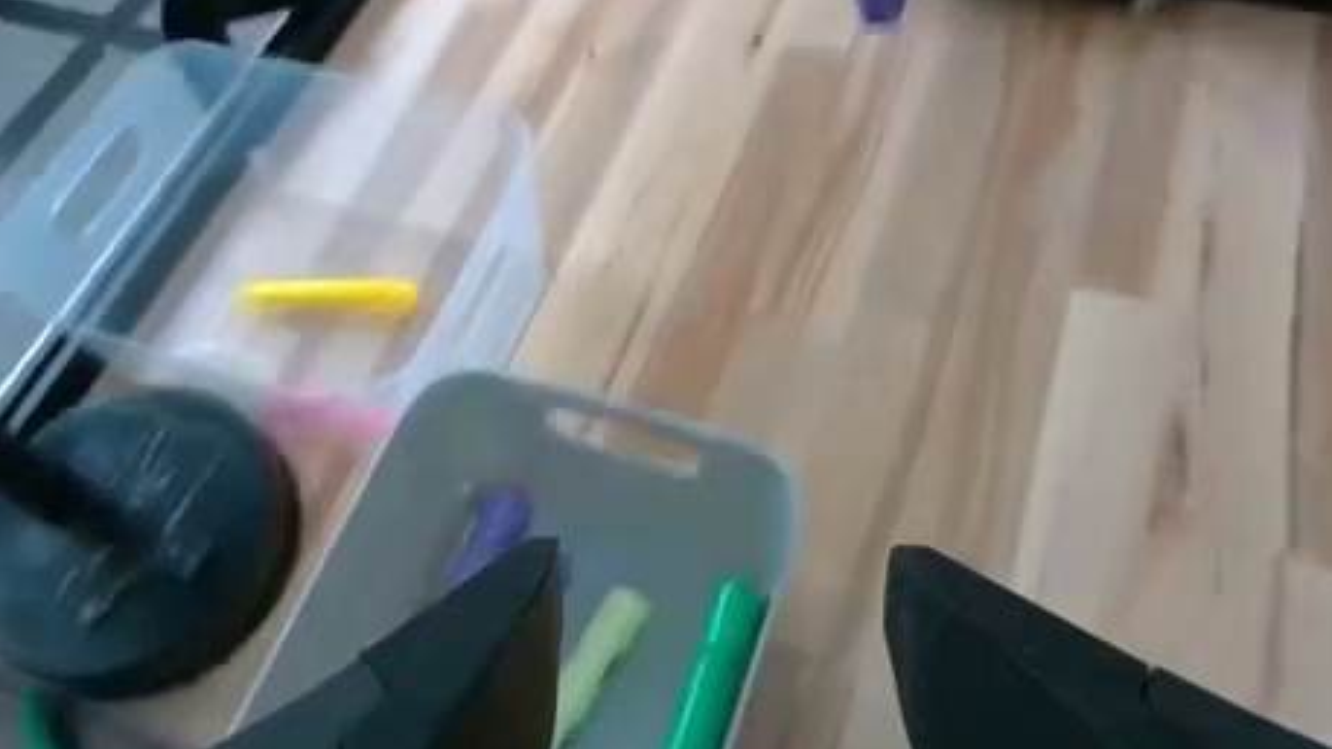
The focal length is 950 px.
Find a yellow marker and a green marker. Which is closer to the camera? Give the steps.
Yellow marker: at (333, 298), depth ~ 43.2 cm
Green marker: at (695, 744), depth ~ 31.8 cm
Depths: 31.8 < 43.2
Closer to the camera: green marker
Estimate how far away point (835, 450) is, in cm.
38.6
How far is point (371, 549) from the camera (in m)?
0.317
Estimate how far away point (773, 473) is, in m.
0.298
